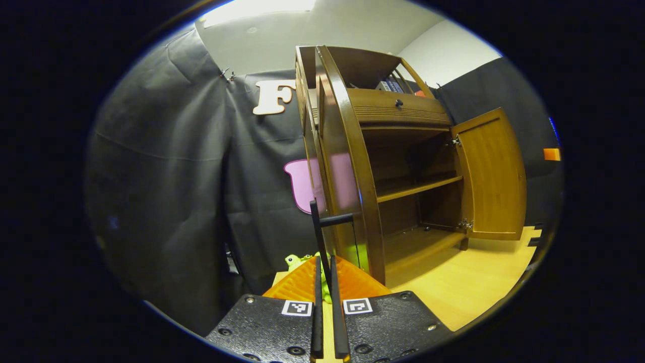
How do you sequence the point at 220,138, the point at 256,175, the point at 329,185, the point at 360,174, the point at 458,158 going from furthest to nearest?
the point at 256,175 > the point at 220,138 > the point at 458,158 > the point at 329,185 > the point at 360,174

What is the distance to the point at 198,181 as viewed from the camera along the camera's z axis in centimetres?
38.4

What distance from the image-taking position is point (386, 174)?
73.5 centimetres

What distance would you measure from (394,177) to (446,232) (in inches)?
16.07

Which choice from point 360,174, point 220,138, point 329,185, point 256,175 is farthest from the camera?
point 256,175

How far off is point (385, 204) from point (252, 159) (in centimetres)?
68.2

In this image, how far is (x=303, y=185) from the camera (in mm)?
743

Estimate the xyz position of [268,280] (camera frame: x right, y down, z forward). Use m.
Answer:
(-0.246, 0.503, 0.591)

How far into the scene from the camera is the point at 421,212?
2.466 feet

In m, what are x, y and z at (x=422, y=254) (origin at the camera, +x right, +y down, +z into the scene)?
(0.364, 0.290, 0.449)

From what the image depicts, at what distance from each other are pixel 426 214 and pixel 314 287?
0.848 m

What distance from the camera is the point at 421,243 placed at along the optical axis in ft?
1.777

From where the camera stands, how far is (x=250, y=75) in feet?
2.263

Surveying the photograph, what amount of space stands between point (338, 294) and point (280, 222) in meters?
0.671

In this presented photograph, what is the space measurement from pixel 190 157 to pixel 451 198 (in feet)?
3.204

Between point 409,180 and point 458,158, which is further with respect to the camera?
point 409,180

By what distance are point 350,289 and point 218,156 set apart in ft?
1.977

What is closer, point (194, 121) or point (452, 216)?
point (194, 121)

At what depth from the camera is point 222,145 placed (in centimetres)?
52.7

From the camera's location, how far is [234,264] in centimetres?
52.1

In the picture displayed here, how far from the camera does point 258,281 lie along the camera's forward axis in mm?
551

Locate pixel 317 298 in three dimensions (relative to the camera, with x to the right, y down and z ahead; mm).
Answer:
(-2, 76, 72)

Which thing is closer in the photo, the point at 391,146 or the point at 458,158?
the point at 458,158
